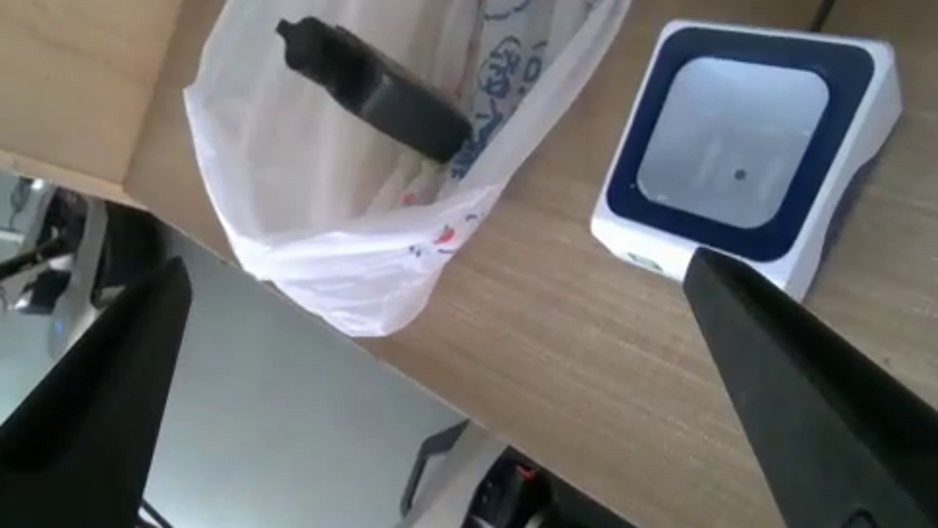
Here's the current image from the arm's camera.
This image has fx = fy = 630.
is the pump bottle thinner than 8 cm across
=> Yes
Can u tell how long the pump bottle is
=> 14.1 cm
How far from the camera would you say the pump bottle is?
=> 36.9 cm
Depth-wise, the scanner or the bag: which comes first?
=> The scanner
